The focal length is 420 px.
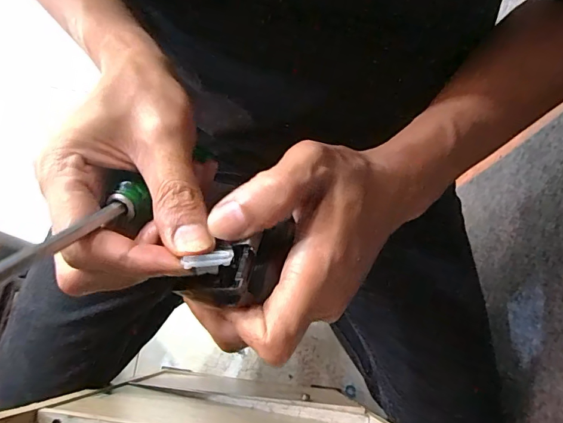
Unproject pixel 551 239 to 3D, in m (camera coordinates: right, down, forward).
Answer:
(0.323, 0.034, 0.512)

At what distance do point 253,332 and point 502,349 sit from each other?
0.512 m

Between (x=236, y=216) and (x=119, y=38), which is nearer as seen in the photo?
(x=236, y=216)

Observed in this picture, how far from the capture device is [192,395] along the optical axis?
1.987 ft

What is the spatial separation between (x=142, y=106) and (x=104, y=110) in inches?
0.71

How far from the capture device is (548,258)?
20.12 inches

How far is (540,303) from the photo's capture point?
50.7 centimetres

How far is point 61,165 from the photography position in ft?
0.592

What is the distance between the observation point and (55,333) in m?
0.451

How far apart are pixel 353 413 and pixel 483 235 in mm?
341

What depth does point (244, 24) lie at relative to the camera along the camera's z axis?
0.286m

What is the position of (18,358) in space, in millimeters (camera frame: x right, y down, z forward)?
(-300, 168, 460)

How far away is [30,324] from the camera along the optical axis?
18.16 inches

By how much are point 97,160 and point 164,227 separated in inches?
1.85

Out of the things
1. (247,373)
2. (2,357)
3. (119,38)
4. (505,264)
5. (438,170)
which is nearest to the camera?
(119,38)

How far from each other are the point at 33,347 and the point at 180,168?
1.288 ft

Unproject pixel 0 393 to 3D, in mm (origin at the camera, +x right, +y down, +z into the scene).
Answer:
(-324, 209, 461)

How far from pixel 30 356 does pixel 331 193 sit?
436mm

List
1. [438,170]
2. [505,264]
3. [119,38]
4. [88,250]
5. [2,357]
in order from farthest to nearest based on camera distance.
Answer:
1. [505,264]
2. [2,357]
3. [438,170]
4. [119,38]
5. [88,250]

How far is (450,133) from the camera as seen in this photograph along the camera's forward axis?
0.869ft

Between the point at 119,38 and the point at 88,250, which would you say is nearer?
the point at 88,250

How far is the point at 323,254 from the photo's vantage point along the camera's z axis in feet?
0.614

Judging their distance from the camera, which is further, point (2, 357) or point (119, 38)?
point (2, 357)
